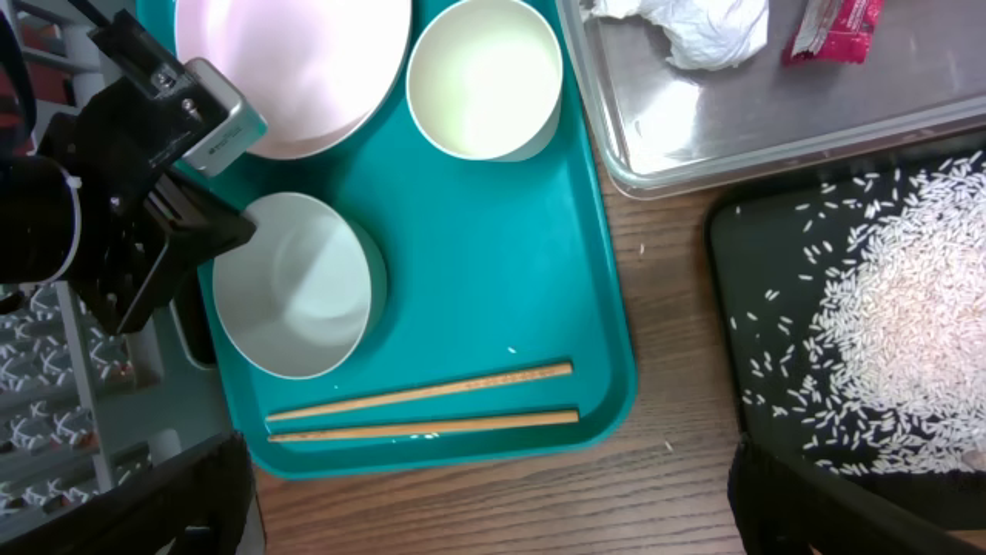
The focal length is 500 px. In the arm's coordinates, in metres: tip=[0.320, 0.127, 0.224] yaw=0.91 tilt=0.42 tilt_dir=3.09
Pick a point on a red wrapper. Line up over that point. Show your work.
Red wrapper: at (834, 37)
Where the gripper would land: (580, 300)
Offset right in the image ≈ 0.117 m
Offset up in the image ≈ 0.133 m
Image right, in the arm's axes = (cos(yaw), sin(yaw)) = (cos(0.91), sin(0.91)) = (0.614, 0.790)
Image up, in the arm's axes = (-sin(yaw), cos(yaw)) = (-0.790, 0.614)
Move = offset right × image right + offset up × image up = 0.117 × (0.614, 0.790) + 0.133 × (-0.790, 0.614) = (-0.033, 0.174) m
Target = tip + move = (0.320, 0.127) + (-0.033, 0.174) = (0.287, 0.301) m
Distance to move = √((-0.033)² + 0.174²) = 0.177 m
Lined up before moving (within 0.02 m)? 0.177 ≥ 0.02, so no
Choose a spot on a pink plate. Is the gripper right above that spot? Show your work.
Pink plate: at (305, 53)
Where the gripper would land: (580, 300)
Offset right in the image ≈ -0.195 m
Offset up in the image ≈ 0.168 m
Image right, in the arm's axes = (cos(yaw), sin(yaw)) = (cos(0.91), sin(0.91)) = (0.614, 0.790)
Image up, in the arm's axes = (-sin(yaw), cos(yaw)) = (-0.790, 0.614)
Move = offset right × image right + offset up × image up = -0.195 × (0.614, 0.790) + 0.168 × (-0.790, 0.614) = (-0.252, -0.051) m
Target = tip + move = (0.320, 0.127) + (-0.252, -0.051) = (0.068, 0.076) m
Distance to move = √((-0.252)² + (-0.051)²) = 0.257 m
Lined up (within 0.02 m)? 0.257 ≥ 0.02, so no
